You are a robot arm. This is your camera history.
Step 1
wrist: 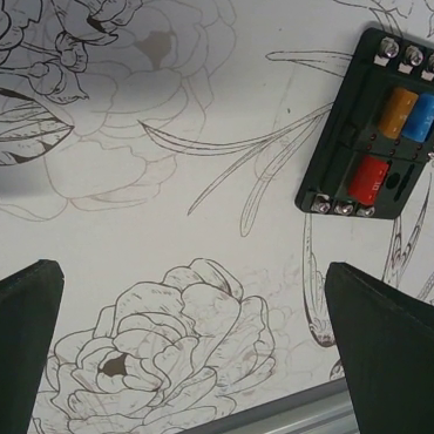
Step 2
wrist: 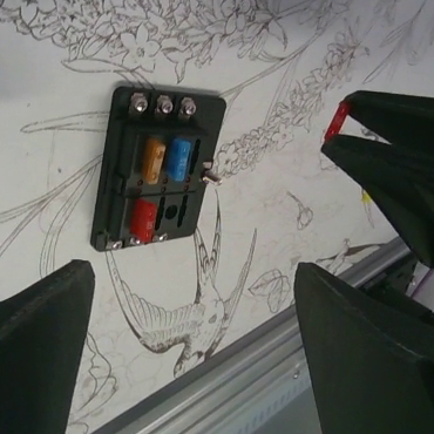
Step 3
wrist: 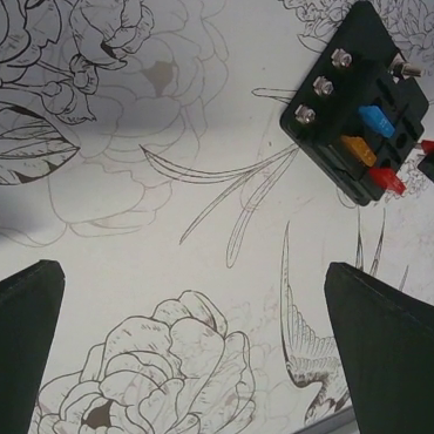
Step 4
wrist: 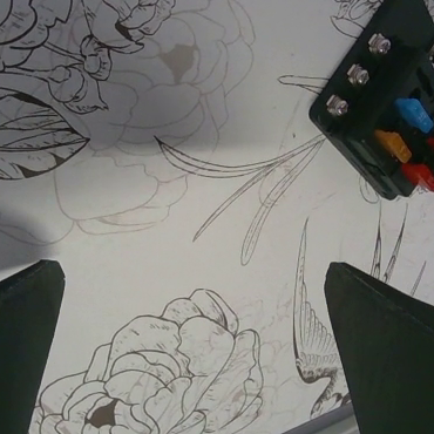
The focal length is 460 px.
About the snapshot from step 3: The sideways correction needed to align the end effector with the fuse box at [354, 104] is 77mm to the right.
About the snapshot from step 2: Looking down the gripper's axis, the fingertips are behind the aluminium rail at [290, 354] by 112mm.
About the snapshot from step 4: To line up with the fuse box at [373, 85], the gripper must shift right.
